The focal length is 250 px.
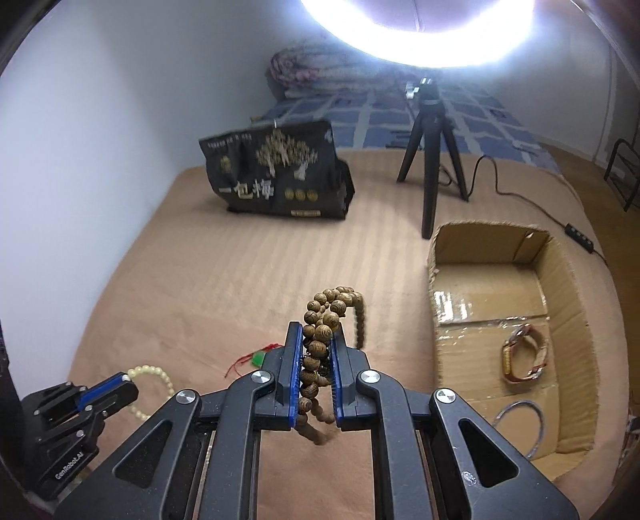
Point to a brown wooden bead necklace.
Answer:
[334,306]

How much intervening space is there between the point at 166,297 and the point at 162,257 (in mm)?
103

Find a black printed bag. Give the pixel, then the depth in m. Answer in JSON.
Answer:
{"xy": [279, 176], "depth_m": 0.340}

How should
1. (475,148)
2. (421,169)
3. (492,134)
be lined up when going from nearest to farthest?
(421,169), (475,148), (492,134)

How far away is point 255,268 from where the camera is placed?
1.100 feet

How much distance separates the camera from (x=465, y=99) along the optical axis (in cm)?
67.0

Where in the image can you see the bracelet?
[155,371]

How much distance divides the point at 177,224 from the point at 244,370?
0.361 metres

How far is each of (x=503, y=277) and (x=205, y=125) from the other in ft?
2.716

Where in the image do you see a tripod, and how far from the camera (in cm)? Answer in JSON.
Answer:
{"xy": [432, 159], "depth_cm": 25.6}

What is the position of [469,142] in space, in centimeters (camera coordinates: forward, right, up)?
(45.4, 37.4, 29.8)

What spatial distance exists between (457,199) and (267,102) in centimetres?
94.4

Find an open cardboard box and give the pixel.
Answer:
(567, 275)

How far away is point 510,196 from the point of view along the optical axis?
0.315m

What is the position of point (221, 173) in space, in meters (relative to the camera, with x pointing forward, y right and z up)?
(0.372, -0.156, 0.155)

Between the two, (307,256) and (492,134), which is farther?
(492,134)

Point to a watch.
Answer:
[524,353]

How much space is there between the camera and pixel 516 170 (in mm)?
349

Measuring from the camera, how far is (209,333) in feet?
0.938

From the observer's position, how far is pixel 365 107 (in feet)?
2.226

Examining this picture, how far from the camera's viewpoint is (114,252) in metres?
0.430

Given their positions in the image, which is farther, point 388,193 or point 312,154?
point 388,193

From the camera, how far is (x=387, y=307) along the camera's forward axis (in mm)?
258
